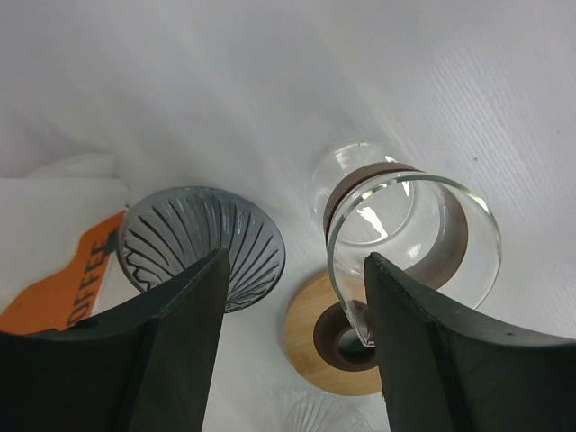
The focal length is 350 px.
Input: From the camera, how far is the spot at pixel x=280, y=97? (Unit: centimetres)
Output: It's roughly 25.7 cm from the lens.
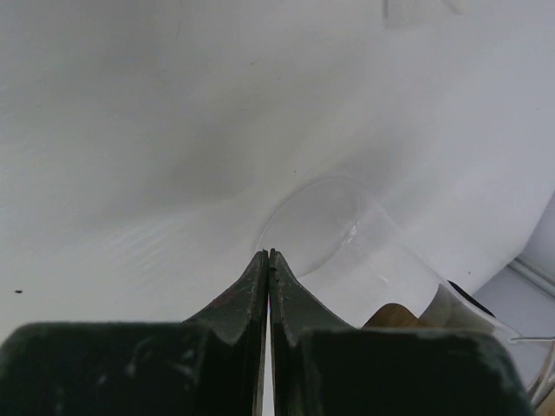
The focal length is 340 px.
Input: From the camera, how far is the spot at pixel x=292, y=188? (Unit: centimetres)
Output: It's roughly 18.7 cm from the lens.
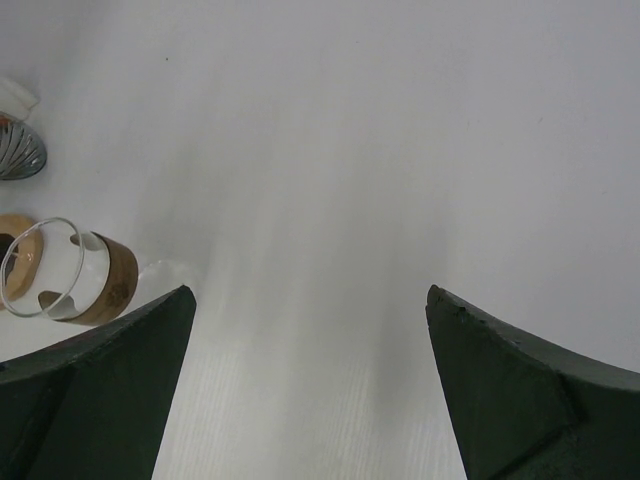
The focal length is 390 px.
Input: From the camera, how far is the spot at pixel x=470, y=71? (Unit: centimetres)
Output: It's roughly 37.4 cm from the lens.
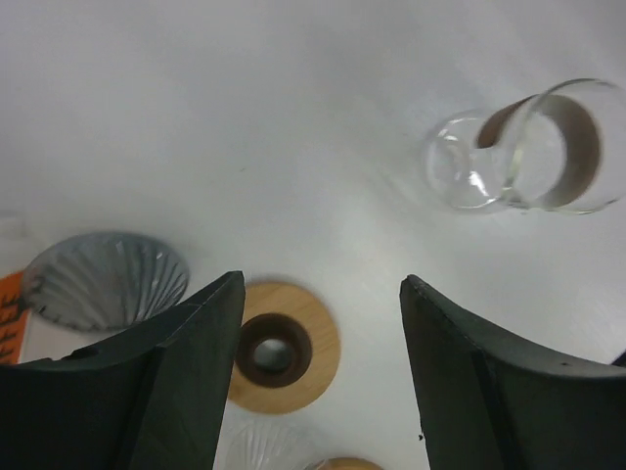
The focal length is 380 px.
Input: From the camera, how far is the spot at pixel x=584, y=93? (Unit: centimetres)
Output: It's roughly 20.8 cm from the lens.
